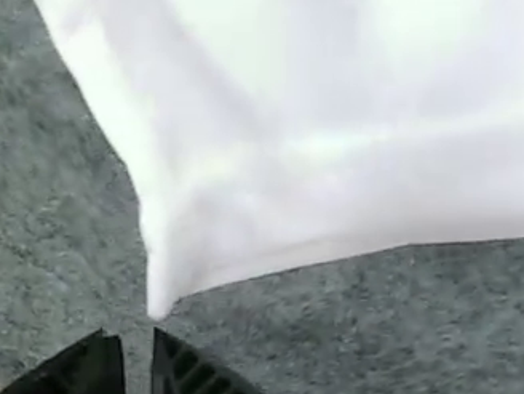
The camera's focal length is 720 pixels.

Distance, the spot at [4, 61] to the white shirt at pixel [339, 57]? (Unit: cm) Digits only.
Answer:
7.1
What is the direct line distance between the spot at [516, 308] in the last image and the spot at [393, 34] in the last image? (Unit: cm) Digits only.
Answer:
7.4
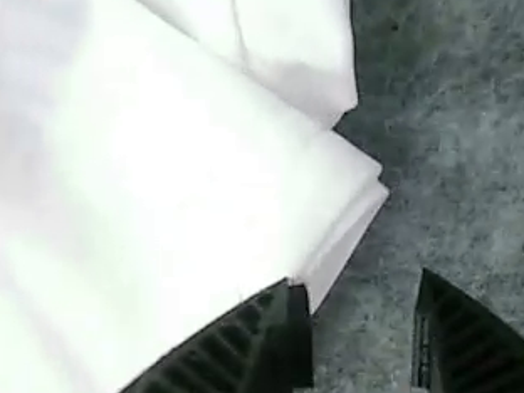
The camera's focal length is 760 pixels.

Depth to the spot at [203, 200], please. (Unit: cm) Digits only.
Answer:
14.6
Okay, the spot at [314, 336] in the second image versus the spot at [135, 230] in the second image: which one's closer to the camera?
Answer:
spot at [135, 230] in the second image
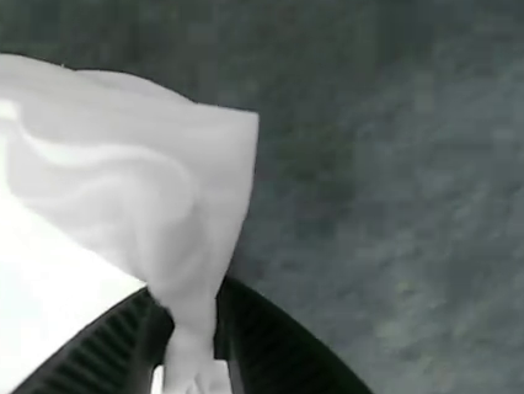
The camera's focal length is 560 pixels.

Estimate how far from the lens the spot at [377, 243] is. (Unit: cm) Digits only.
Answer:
17.4
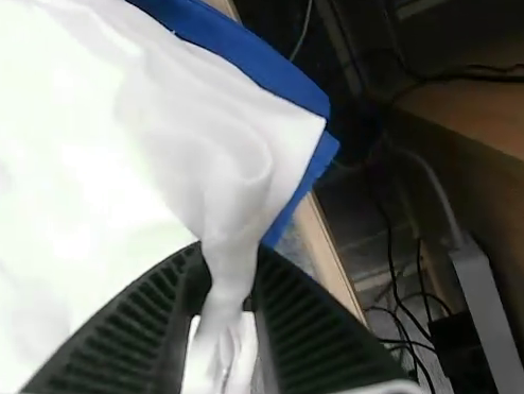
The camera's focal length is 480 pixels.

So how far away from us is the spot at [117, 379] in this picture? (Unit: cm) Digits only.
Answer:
8.7
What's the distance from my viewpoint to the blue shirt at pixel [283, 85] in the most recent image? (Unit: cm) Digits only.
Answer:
19.7
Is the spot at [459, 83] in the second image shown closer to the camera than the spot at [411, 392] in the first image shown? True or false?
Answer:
True.
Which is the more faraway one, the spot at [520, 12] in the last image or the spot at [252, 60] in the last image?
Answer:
spot at [520, 12] in the last image
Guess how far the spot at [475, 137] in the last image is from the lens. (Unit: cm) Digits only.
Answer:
36.8
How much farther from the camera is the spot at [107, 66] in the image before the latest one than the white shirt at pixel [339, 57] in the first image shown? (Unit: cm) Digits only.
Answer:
2.5
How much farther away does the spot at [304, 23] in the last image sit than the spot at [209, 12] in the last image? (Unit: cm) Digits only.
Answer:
68.4
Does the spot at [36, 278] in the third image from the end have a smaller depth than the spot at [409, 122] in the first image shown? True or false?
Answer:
False.
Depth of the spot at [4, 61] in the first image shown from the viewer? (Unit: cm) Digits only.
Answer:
15.3
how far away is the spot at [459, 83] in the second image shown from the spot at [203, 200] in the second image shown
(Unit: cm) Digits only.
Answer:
5.6
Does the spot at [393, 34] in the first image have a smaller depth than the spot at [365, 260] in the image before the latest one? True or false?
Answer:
True.
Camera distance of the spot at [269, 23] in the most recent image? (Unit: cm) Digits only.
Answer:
87.7
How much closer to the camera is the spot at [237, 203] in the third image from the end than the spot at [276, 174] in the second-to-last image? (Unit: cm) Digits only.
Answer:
2.7
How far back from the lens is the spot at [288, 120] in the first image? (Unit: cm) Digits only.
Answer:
14.8
